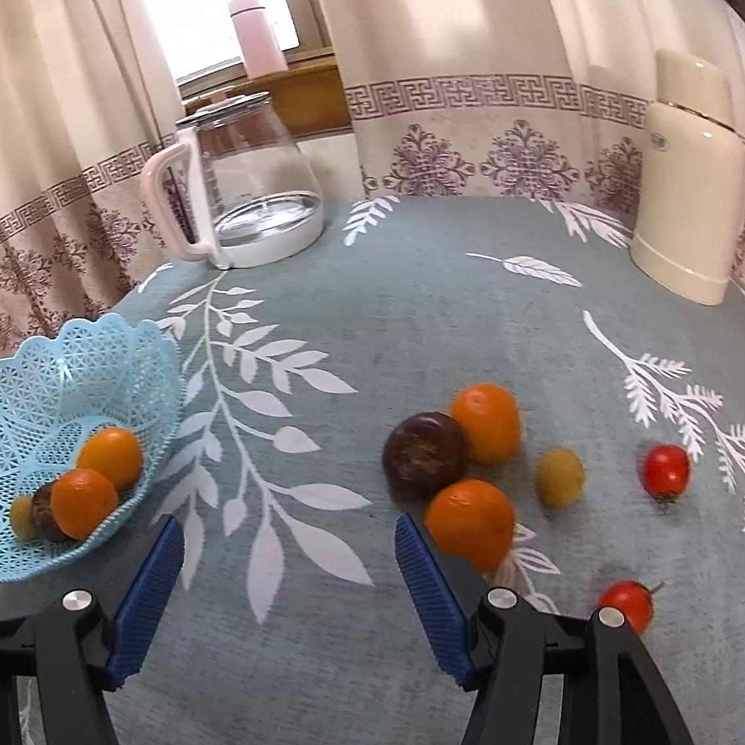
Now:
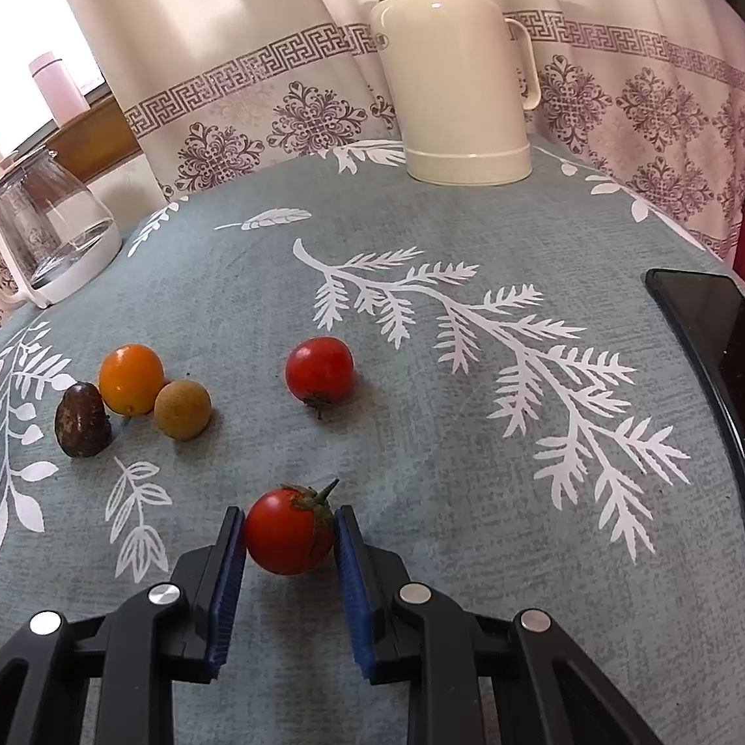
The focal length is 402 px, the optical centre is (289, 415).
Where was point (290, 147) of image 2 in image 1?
[498, 181]
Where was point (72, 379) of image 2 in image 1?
[344, 383]
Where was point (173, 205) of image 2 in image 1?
[382, 202]
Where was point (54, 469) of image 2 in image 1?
[362, 501]
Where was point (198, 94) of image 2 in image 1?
[423, 95]
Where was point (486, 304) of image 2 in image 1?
[732, 436]
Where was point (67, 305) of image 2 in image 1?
[273, 277]
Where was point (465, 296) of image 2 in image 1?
[721, 425]
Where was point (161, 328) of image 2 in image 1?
[469, 360]
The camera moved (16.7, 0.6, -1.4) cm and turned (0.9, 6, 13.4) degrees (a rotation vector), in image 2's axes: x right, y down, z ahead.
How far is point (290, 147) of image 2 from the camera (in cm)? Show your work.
Match in image 1: (498, 181)
Lens distortion: too large to triangulate
Depth by eye ≈ 48.9 cm
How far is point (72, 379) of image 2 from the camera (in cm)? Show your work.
Match in image 1: (344, 383)
Lens distortion: too large to triangulate
Depth by eye ≈ 27.2 cm
